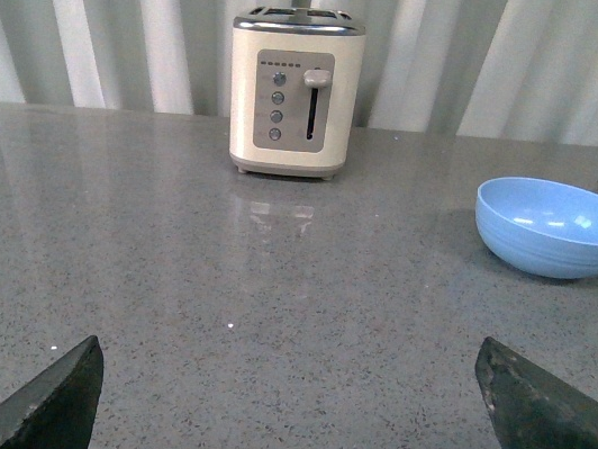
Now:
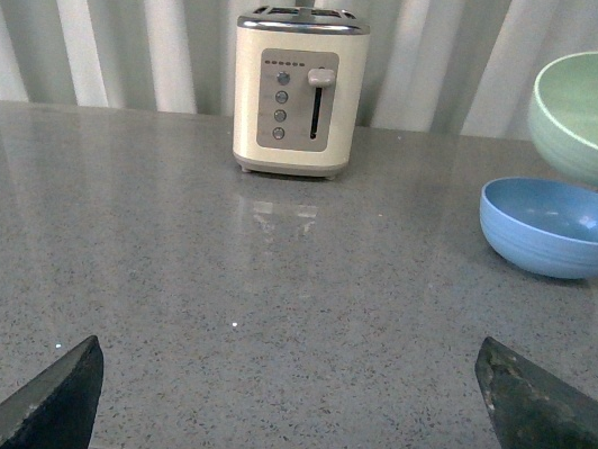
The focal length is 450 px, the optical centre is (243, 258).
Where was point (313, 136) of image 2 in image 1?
[309, 137]
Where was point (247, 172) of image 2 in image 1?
[244, 173]
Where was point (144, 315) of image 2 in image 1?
[140, 317]
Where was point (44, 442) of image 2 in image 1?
on the gripper
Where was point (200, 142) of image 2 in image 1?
[197, 143]
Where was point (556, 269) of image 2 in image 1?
[552, 269]
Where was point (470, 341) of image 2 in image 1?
[465, 341]
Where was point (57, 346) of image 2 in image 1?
[53, 347]
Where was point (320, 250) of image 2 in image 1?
[317, 251]
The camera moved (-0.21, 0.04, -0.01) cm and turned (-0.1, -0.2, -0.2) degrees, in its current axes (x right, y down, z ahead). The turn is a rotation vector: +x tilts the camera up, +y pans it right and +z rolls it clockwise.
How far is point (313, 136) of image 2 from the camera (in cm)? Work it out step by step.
Match in image 1: (309, 137)
Lens distortion: small
With the camera's turn undone = (309, 137) rotated by (0.1, 0.2, 0.2) degrees = (311, 136)
Shift in x = 311 - 313 = -2 px, too small to triangulate
Depth: about 52.5 cm
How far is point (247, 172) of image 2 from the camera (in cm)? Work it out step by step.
Match in image 1: (244, 173)
Lens distortion: small
With the camera's turn undone = (244, 173) rotated by (0.1, 0.2, 0.2) degrees = (246, 172)
Shift in x = 246 - 247 = -1 px, too small to triangulate
Depth: about 58.7 cm
